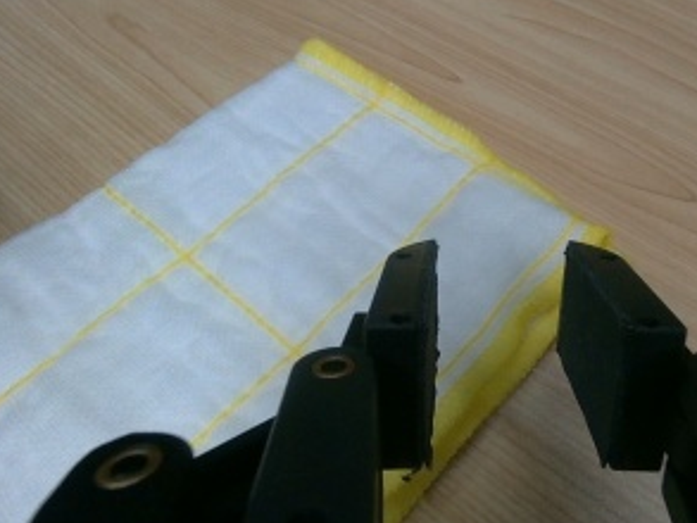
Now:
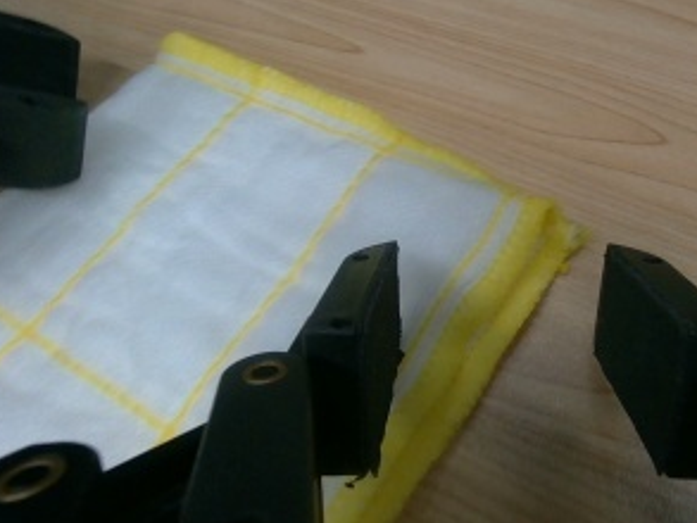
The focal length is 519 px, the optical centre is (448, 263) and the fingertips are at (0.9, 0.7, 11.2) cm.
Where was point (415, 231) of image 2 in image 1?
[504, 231]
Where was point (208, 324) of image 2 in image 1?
[334, 275]
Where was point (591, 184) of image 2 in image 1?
[634, 222]
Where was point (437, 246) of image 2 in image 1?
[519, 246]
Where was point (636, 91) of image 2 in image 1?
[678, 156]
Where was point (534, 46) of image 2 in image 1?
[601, 104]
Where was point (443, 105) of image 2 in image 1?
[526, 139]
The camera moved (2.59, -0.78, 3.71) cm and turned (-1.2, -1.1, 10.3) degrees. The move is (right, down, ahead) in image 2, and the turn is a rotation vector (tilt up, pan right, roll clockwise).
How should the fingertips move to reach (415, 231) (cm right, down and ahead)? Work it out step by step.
Match in image 1: (504, 231)
Lens distortion: small
Corrected for the turn = (504, 231) rotated by (1.2, 1.1, -10.3) degrees = (507, 210)
Shift in x = 507 − 415 = 92 px
Pixels from centre = 507 − 448 = 59 px
Depth = (focal length × move right − pixels from centre × move ahead) ÷ shift = (519 × 2.59 − 59 × 3.71) ÷ 92 = (1344.21 − 218.89) ÷ 92 = 1125.32 ÷ 92 = 12.2 cm
Right of the camera = (x − centre x) × depth ÷ focal length = (415 − 448) × 12.2 ÷ 519 = -0.8 cm
Down from the camera = (y − centre y) × depth ÷ focal length = (231 − 263) × 12.2 ÷ 519 = -0.8 cm
Offset = (right, down, depth) − fingertips = (-0.8, -0.8, 12.2) − (0.9, 0.7, 11.2) = (-1.7, -1.5, 1.0) cm
Between the fingers? maybe
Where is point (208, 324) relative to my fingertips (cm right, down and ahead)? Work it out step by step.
Match in image 1: (334, 275)
Lens distortion: small
Corrected for the turn = (334, 275) rotated by (1.2, 1.1, -10.3) degrees = (347, 283)
Shift in x = 347 − 208 = 139 px
Pixels from centre = 347 − 448 = -101 px
Depth = (focal length × move right − pixels from centre × move ahead) ÷ shift = (519 × 2.59 − (-101) × 3.71) ÷ 139 = (1344.21 − (-374.71)) ÷ 139 = 1718.92 ÷ 139 = 12.4 cm
Right of the camera = (x − centre x) × depth ÷ focal length = (208 − 448) × 12.4 ÷ 519 = -5.7 cm
Down from the camera = (y − centre y) × depth ÷ focal length = (324 − 263) × 12.4 ÷ 519 = 1.5 cm
Offset = (right, down, depth) − fingertips = (-5.7, 1.5, 12.4) − (0.9, 0.7, 11.2) = (-6.6, 0.8, 1.2) cm
Between the fingers? no
